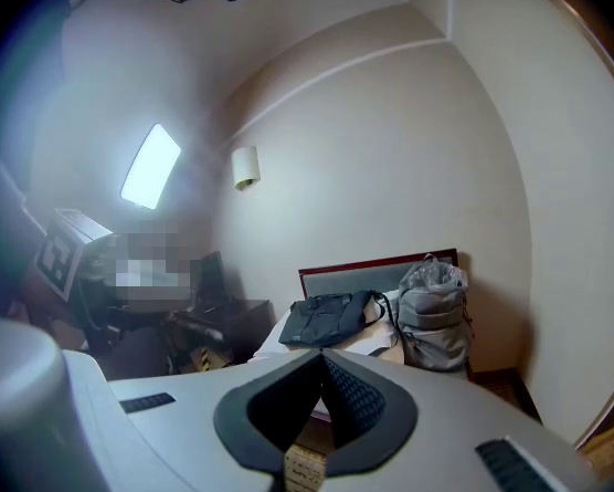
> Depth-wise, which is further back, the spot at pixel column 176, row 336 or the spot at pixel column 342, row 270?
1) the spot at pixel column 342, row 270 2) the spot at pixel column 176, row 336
2
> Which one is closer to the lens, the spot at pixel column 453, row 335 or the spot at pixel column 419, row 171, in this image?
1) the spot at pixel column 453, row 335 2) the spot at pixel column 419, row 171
1
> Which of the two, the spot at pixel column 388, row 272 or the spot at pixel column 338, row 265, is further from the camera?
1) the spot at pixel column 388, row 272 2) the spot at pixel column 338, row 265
2
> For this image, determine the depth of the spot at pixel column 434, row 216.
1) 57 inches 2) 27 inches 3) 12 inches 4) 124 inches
2
